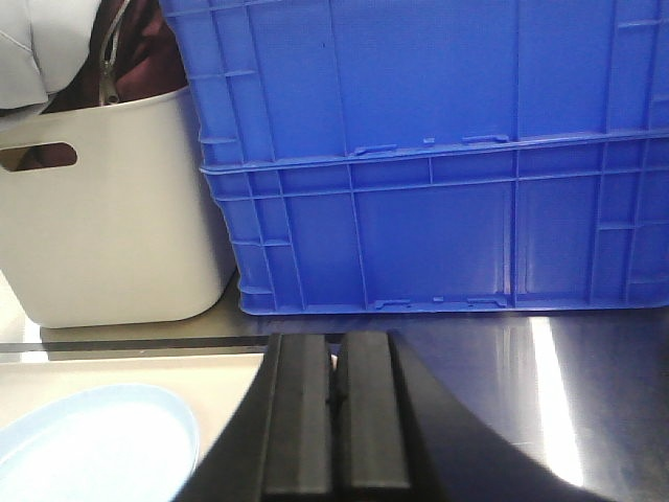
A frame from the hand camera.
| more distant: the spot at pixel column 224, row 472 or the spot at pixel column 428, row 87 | spot at pixel column 428, row 87 |
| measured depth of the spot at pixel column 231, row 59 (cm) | 42.8 |
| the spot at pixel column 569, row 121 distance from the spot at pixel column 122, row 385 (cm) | 42.2 |
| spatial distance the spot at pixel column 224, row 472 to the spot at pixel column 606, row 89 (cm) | 41.3 |
